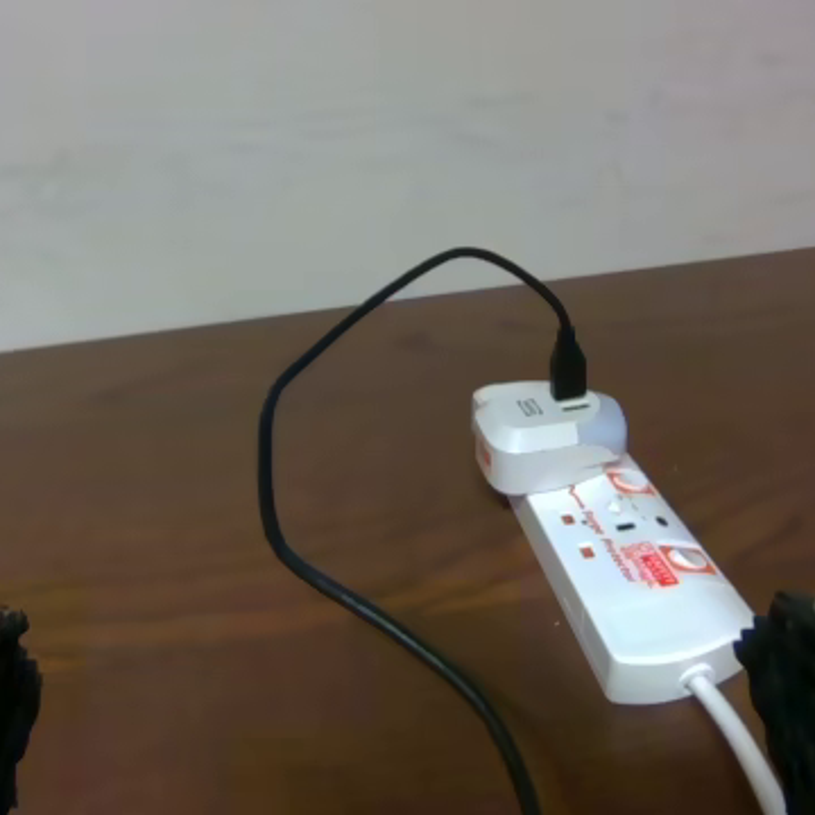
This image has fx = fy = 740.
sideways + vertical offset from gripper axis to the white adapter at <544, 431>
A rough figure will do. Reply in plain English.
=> You'd move 3 inches right and 3 inches down.
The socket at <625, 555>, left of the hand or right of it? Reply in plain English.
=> Pretty sure it's right.
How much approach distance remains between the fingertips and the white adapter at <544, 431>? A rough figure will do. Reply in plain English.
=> Around 9 inches to go.
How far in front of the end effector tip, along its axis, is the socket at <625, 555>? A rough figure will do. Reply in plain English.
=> 7 inches in the pointing direction.
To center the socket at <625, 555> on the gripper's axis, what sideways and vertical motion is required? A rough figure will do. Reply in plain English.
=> Move 4 inches right and 4 inches down.
